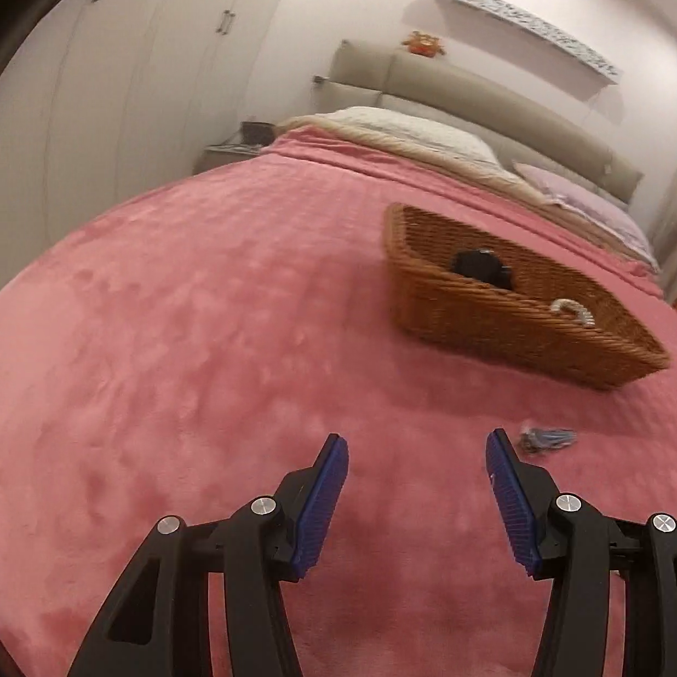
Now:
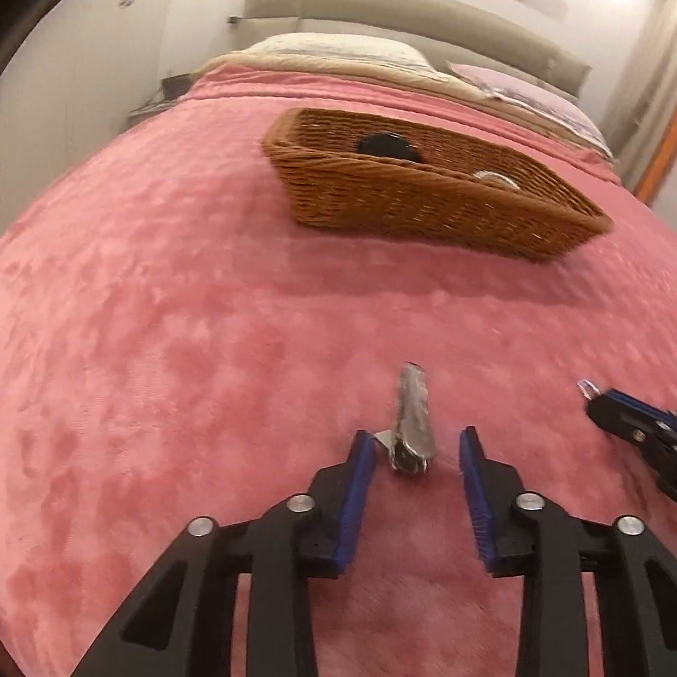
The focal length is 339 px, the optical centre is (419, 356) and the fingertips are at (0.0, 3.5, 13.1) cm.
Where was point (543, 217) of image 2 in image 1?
[614, 354]
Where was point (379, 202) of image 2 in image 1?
[481, 326]
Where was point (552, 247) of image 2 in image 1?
[617, 379]
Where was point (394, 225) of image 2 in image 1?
[488, 348]
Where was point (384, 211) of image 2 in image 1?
[483, 334]
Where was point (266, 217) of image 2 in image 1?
[369, 315]
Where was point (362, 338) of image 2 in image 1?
[466, 459]
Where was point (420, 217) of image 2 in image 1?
[512, 343]
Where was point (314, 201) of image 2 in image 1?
[425, 314]
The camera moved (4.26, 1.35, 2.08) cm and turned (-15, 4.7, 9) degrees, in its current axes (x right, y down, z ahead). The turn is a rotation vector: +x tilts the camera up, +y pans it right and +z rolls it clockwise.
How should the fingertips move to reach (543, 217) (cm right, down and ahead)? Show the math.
Match in image 1: (614, 354)
Lens distortion: too large to triangulate
Depth by eye ≈ 22.0 cm
Right of the camera ≈ 9.0 cm
Down from the camera ≈ -10.1 cm
Offset = (right, down, depth) − fingertips = (9.0, -10.1, 22.0) − (0.0, 3.5, 13.1) = (9.0, -13.6, 8.9) cm
Between the fingers? no
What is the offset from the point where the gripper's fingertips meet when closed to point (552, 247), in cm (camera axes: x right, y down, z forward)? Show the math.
Match in image 1: (617, 379)
Lens distortion: too large to triangulate
Depth by eye ≈ 26.2 cm
Right of the camera ≈ 11.4 cm
Down from the camera ≈ -9.3 cm
Offset = (right, down, depth) − fingertips = (11.4, -9.3, 26.2) − (0.0, 3.5, 13.1) = (11.4, -12.8, 13.1) cm
Between the fingers? no
